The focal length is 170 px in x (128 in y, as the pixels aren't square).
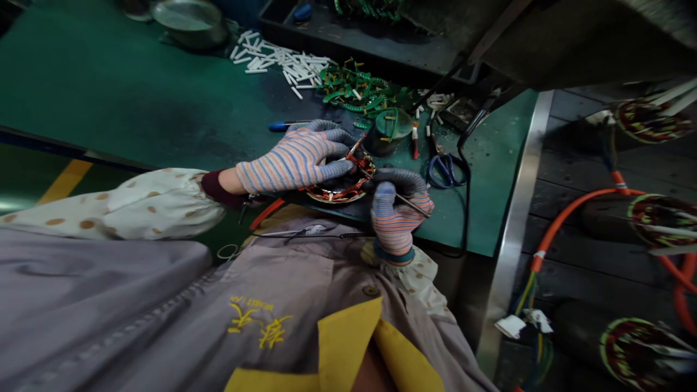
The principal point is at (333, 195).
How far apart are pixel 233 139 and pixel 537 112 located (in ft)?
2.113

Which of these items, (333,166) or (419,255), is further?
(419,255)

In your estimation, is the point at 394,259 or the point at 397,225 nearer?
the point at 397,225

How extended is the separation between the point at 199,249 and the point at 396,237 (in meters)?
0.255

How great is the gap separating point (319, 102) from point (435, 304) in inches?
20.65

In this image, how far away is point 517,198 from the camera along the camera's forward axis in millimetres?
351

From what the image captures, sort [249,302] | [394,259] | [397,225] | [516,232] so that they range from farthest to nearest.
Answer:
[516,232], [394,259], [397,225], [249,302]

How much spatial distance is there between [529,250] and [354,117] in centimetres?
49.8

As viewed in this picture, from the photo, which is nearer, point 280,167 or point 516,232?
point 280,167

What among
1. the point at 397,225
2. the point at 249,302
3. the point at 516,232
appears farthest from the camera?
the point at 516,232

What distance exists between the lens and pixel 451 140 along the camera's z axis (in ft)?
1.156

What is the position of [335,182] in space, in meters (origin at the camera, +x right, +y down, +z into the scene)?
(0.003, -0.032, 0.320)

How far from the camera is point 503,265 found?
1.071 ft

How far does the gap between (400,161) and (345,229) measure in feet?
0.754

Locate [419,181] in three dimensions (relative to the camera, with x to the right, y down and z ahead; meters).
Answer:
(0.094, -0.021, 0.189)

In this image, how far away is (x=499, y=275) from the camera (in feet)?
1.053

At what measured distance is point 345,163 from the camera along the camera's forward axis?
0.211 meters

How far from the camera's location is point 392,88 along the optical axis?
1.162ft

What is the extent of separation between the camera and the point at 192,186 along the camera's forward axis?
0.551 feet

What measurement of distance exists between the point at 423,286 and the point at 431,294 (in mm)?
60

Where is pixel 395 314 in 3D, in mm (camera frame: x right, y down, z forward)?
(73, 185, 204)

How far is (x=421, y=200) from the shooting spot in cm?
19.4

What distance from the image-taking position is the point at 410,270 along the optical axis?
0.268 m
